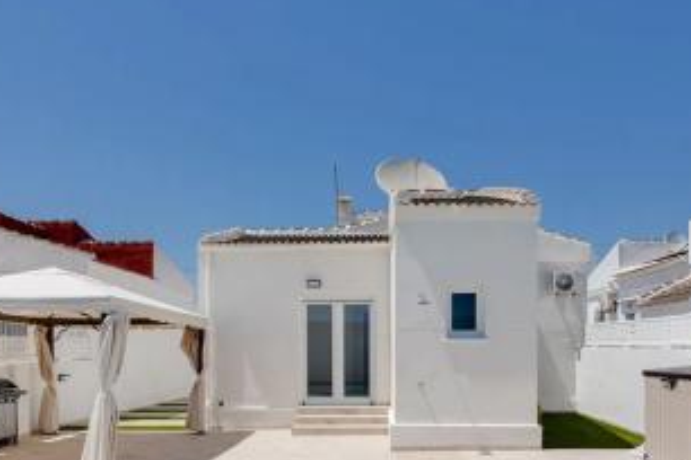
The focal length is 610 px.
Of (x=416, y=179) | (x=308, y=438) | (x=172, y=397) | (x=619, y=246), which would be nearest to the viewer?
(x=308, y=438)

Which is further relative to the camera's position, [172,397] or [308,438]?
[172,397]

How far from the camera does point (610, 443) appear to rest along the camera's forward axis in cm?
1447

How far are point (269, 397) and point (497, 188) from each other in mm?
8596

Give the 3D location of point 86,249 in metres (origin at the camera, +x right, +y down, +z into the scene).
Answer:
(-13.38, 1.11, 31.91)

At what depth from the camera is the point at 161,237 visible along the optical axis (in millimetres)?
33981

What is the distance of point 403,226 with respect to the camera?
48.0 ft

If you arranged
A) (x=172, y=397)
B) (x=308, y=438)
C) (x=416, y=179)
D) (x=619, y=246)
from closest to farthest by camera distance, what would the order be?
(x=308, y=438) → (x=416, y=179) → (x=172, y=397) → (x=619, y=246)

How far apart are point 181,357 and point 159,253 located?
6.77m

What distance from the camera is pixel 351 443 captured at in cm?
1451

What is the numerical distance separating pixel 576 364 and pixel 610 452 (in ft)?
32.9

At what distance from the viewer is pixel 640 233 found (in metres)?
41.1

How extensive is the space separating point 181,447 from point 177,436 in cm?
189

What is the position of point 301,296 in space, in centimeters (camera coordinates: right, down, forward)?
(-128, 198, 1759)

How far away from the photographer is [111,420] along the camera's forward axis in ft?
36.9

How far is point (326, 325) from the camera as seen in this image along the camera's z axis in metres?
17.5

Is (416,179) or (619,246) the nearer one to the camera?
(416,179)

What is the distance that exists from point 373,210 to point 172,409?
12.3 meters

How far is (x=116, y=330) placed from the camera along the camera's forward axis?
38.3ft

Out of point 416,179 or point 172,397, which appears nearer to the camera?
point 416,179

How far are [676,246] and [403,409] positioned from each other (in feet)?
101

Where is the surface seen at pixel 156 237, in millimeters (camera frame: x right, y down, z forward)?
(-10326, 563, 33794)

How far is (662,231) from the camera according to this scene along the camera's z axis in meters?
41.2
